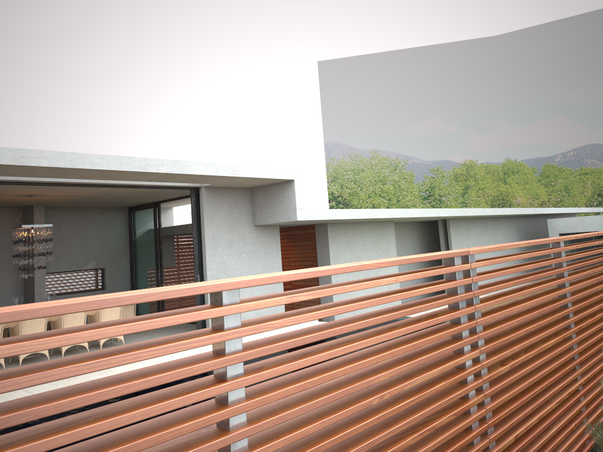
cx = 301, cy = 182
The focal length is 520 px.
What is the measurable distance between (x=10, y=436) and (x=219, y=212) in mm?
10595

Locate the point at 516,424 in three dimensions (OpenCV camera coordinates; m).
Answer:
(1.45, 1.63, 3.50)

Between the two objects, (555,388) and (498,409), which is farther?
(555,388)

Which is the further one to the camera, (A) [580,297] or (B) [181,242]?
(B) [181,242]

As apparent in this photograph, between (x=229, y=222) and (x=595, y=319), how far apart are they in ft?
27.9

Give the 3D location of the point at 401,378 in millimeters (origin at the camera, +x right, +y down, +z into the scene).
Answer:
(504, 993, 2629)

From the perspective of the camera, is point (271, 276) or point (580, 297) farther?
point (580, 297)

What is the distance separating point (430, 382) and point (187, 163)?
7534 millimetres

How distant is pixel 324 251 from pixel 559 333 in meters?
10.5

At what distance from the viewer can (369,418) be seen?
2.33m

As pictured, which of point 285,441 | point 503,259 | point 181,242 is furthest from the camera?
point 181,242

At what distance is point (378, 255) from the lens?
52.8ft

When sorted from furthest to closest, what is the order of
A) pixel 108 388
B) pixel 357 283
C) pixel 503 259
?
pixel 503 259 > pixel 357 283 > pixel 108 388

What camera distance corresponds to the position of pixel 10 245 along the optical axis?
13092 mm

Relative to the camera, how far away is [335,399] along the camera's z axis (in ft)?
7.12

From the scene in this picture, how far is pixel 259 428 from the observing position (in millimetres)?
1865

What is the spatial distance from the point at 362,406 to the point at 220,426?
0.72 meters

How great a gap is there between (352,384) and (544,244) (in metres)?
27.2

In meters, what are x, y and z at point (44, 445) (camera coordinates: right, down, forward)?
(-0.67, 0.69, 1.36)

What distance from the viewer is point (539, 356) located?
391 cm

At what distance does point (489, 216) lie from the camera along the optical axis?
21.6 metres

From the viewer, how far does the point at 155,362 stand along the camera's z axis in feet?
29.4

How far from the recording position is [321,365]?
90.6 inches
